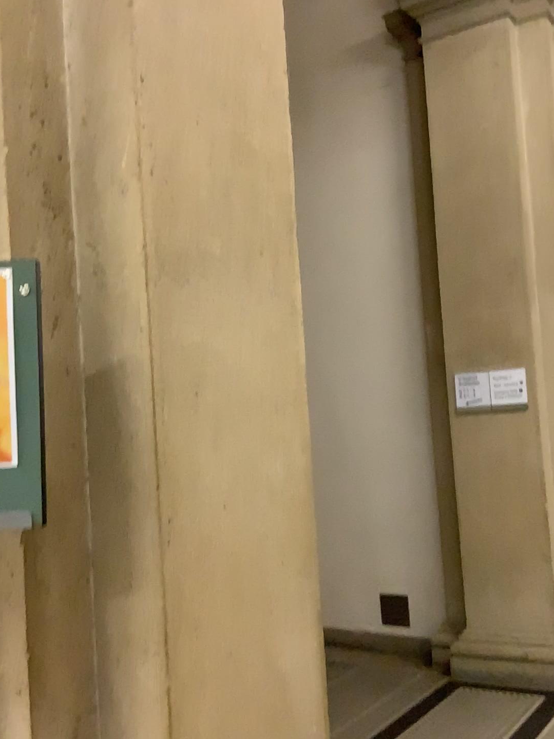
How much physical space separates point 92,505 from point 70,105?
0.78m

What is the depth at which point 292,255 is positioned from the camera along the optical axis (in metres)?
1.90

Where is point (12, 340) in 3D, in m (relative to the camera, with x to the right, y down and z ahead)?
(-0.40, -0.04, 1.23)

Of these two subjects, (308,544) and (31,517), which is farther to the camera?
(308,544)

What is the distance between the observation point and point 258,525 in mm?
1730

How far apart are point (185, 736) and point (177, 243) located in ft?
3.02

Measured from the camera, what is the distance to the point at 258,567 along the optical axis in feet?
5.63

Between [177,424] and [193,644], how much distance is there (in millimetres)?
408

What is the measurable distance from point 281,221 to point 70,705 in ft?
3.69

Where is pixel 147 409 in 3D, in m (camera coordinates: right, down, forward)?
(-0.24, 0.07, 1.50)

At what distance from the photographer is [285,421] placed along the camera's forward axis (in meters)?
1.85

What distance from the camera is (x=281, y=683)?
1.74 meters

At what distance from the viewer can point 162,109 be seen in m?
1.60

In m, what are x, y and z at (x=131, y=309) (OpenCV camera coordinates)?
(-0.27, -0.11, 1.51)

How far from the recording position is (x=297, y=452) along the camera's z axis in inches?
74.0

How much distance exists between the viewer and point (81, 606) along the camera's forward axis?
5.00ft

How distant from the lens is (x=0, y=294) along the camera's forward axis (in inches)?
48.4

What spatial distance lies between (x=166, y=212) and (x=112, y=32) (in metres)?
0.35

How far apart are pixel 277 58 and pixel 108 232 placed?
72cm
